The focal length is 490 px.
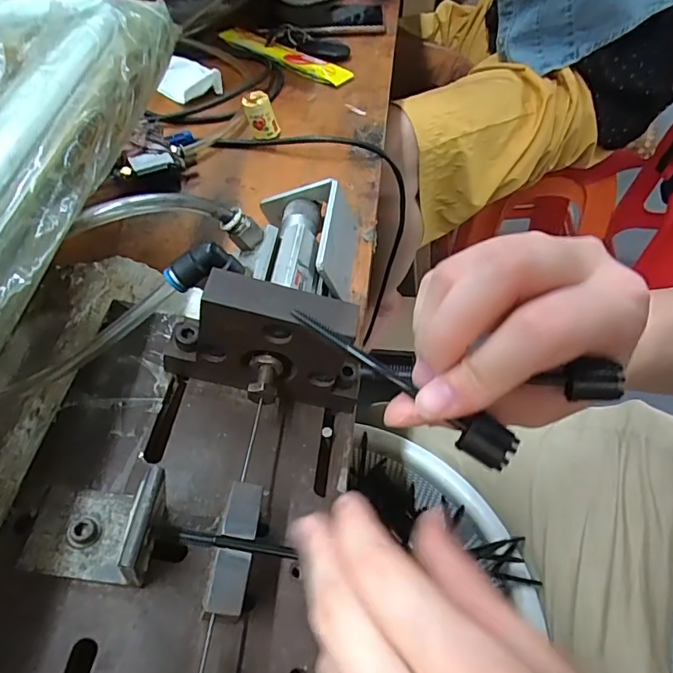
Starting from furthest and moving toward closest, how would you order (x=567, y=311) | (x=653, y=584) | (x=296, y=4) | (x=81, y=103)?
(x=296, y=4), (x=653, y=584), (x=81, y=103), (x=567, y=311)

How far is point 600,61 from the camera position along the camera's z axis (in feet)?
2.290

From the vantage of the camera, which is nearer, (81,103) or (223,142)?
(81,103)

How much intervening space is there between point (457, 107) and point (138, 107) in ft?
1.679

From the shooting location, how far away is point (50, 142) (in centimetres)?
22.1

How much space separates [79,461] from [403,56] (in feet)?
3.465

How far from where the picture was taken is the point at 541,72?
2.331 feet

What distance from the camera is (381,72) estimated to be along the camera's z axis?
1.867ft

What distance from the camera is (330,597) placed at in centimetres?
14.6

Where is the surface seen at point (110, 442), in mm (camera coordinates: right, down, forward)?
(-108, 51, 235)

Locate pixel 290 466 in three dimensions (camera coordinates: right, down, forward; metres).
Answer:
(-0.023, 0.067, 0.253)

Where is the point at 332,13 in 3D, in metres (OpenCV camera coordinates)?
(-0.005, -0.483, 0.733)

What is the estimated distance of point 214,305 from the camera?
212mm

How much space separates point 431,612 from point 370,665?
2.2 centimetres

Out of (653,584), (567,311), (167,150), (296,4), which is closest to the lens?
(567,311)

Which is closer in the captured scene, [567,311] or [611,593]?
[567,311]

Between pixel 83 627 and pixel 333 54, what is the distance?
60.1 centimetres

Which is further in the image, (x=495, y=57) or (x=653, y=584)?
(x=495, y=57)

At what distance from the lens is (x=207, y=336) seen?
0.232 metres

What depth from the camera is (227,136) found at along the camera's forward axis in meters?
0.487

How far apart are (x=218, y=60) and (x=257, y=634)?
1.942 ft

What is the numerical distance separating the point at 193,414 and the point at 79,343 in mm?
82

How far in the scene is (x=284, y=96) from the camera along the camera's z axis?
54.3 cm
